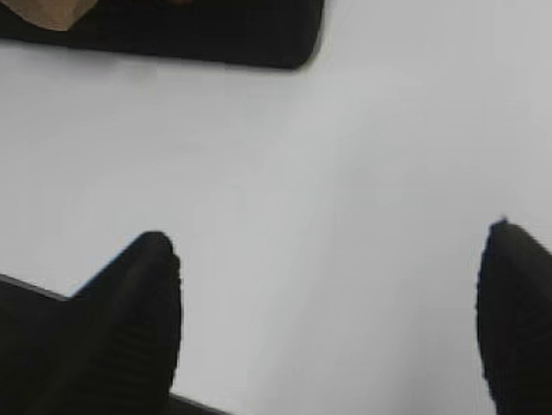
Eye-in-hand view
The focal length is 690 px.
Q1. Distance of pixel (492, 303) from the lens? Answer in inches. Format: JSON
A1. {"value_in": 4.5}

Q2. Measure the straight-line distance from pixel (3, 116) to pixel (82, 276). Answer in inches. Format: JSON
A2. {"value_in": 4.2}

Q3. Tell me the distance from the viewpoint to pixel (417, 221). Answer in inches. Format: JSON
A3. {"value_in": 14.0}

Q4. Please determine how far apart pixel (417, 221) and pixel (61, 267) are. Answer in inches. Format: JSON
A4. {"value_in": 7.0}

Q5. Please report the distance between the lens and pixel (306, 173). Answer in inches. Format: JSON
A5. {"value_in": 14.5}

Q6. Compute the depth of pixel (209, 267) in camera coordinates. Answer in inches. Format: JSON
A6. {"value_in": 13.8}

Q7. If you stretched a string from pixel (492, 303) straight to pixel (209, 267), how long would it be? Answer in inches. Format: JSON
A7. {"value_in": 9.7}

